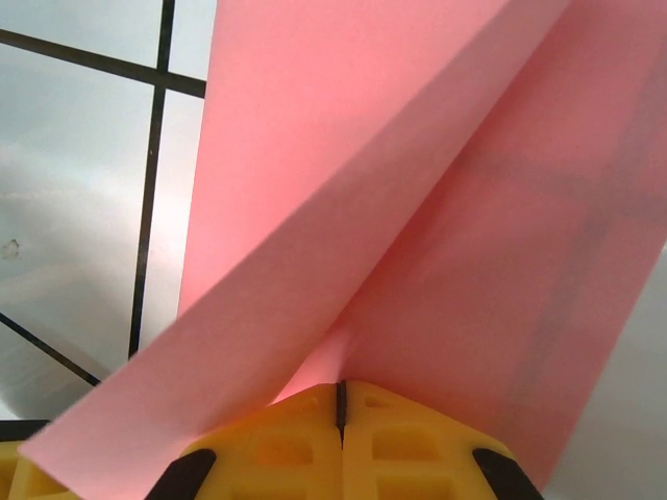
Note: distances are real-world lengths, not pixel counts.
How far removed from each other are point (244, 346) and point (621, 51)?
0.073 metres

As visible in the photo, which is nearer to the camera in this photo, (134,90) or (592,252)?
(592,252)

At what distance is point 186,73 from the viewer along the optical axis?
0.320 ft

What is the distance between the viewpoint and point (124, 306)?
0.406ft

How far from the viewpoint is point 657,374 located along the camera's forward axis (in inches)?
2.65

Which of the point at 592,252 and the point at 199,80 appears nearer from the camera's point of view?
the point at 592,252

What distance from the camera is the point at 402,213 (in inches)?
3.04

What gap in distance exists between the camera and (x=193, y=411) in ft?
0.210

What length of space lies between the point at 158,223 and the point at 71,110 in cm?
4.4

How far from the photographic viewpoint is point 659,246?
0.064 m

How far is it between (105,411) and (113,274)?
82 millimetres

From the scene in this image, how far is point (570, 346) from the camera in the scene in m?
0.072

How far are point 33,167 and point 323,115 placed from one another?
105mm

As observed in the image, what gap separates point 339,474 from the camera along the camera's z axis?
0.058 meters

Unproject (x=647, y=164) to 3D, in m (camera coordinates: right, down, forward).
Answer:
(0.048, -0.014, 0.063)

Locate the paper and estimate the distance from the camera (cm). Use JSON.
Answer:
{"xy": [418, 208], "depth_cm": 7.9}

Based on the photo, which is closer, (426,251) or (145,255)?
(426,251)

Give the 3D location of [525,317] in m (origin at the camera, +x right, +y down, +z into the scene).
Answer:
(0.035, 0.011, 0.075)
